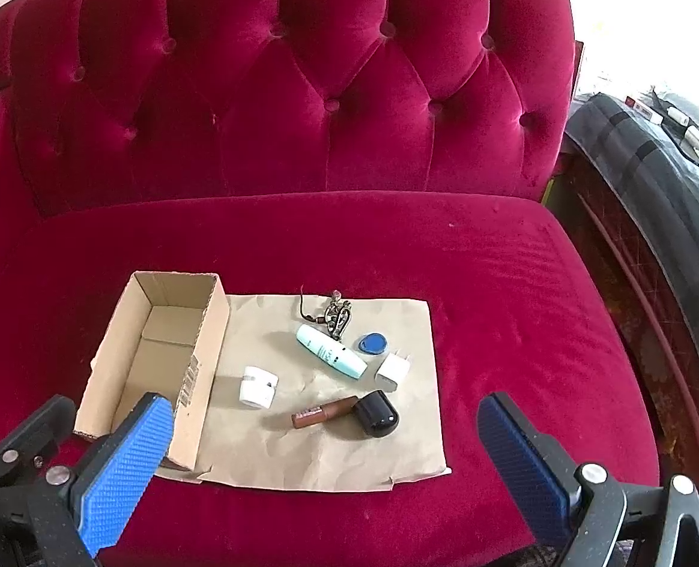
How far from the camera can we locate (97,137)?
481 mm

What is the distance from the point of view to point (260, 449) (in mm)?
347

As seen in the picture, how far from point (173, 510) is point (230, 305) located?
0.263 m

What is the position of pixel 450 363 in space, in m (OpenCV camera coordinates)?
(0.123, 0.096, 0.426)

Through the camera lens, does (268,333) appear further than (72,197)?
No

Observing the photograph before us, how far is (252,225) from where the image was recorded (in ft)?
1.763

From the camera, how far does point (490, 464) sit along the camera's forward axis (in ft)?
1.139

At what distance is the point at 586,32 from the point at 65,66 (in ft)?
3.525

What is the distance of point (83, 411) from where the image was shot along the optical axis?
0.271 metres

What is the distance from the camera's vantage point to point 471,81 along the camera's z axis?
1.629ft

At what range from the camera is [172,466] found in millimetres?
305

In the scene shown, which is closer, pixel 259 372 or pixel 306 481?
pixel 306 481

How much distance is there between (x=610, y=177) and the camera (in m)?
0.634

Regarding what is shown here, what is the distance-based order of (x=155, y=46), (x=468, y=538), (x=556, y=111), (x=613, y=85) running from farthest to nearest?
(x=613, y=85)
(x=556, y=111)
(x=155, y=46)
(x=468, y=538)

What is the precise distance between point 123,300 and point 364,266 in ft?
1.038

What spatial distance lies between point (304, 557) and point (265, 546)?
0.130ft

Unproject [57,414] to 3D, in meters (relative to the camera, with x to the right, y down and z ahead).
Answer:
(-0.098, 0.044, 0.088)

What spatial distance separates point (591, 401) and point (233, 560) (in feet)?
1.537

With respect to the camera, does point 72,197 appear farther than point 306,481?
Yes

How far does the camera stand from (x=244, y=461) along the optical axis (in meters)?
0.336

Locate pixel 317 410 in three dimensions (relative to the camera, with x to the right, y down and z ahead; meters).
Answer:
(-0.033, 0.134, 0.368)

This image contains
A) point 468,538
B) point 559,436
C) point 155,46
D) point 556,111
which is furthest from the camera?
point 556,111

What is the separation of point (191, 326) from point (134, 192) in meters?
0.326
